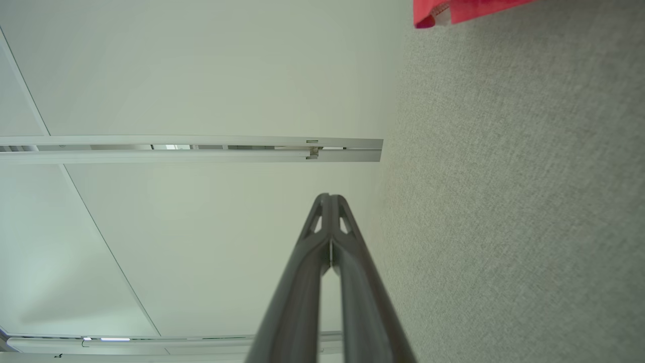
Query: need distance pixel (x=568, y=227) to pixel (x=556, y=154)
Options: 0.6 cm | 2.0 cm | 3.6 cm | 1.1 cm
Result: 3.6 cm
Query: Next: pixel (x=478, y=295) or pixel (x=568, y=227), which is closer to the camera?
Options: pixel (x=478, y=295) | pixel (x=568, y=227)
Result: pixel (x=568, y=227)
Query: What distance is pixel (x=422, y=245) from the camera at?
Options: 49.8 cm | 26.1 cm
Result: 26.1 cm
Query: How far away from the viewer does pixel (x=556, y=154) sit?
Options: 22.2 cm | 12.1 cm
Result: 12.1 cm
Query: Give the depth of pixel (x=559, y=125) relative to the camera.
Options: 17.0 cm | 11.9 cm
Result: 11.9 cm
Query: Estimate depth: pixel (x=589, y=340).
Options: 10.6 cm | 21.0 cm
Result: 10.6 cm
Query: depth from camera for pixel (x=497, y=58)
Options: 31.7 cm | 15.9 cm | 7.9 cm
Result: 15.9 cm
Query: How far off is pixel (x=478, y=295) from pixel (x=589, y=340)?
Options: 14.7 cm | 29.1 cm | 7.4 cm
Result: 7.4 cm
